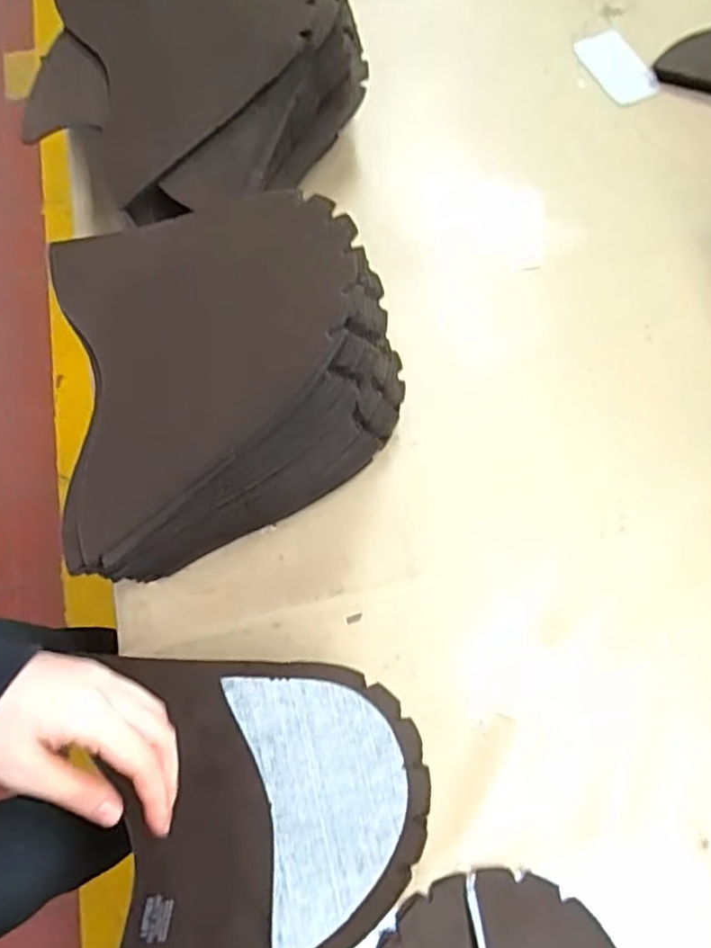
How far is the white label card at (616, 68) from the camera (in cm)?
69.9
